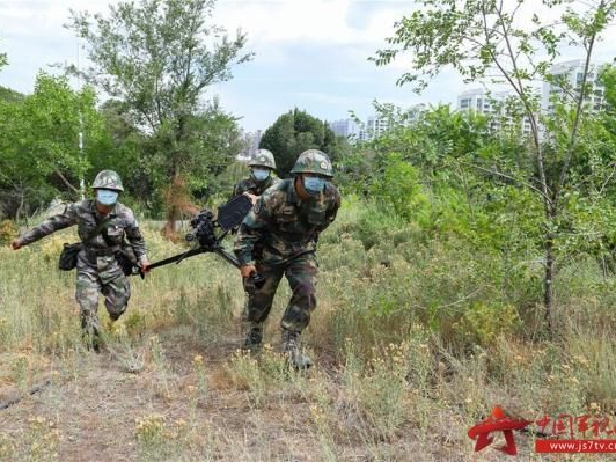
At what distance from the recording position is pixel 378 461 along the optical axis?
293 cm

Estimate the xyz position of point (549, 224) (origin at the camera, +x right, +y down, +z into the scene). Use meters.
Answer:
(1.61, -0.05, 4.18)

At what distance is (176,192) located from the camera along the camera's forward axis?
15.4 m

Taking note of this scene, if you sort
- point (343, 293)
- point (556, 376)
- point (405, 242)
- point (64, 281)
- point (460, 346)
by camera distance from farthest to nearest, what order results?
1. point (405, 242)
2. point (64, 281)
3. point (343, 293)
4. point (460, 346)
5. point (556, 376)

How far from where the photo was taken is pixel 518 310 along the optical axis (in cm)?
496

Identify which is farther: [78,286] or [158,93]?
[158,93]

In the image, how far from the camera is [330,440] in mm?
3237

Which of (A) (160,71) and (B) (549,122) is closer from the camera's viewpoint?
(B) (549,122)

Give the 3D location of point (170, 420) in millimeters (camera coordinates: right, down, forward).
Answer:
(-840, 1162, 3786)

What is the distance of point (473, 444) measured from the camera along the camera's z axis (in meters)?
3.24

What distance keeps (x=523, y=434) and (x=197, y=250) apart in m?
2.96

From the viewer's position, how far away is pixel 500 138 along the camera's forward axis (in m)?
4.94

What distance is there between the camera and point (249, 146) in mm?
20265

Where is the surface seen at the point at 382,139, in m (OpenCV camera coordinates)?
(0.56, -0.68, 4.66)

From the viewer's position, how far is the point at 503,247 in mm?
4421

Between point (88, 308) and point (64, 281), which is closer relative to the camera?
point (88, 308)

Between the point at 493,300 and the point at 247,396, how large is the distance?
190 cm

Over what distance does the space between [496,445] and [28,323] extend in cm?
436

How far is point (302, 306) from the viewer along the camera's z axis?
4.72 m

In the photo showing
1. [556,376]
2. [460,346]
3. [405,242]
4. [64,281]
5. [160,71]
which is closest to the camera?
[556,376]

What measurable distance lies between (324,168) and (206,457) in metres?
2.19

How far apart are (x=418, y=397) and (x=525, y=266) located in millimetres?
1467

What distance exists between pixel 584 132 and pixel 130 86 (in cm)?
1326
